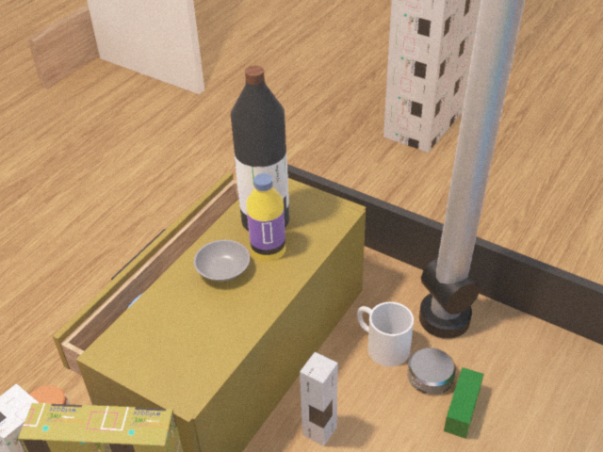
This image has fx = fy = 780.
the bottle at (266, 219) or the mug at (389, 323) farther away = mug
range to pixel (462, 389) (meters) = 1.34
pixel (284, 375) camera distance (meters) = 1.36
pixel (227, 414) distance from lens (meters) = 1.21
distance between the bottle at (266, 219) and the mug at (389, 323) (meters) = 0.36
further back: pixel (307, 137) or pixel (372, 344) = pixel (307, 137)
pixel (188, 235) depth (from camera) (meters) = 1.47
pixel (284, 375) distance from pixel (188, 235) (meters) = 0.32
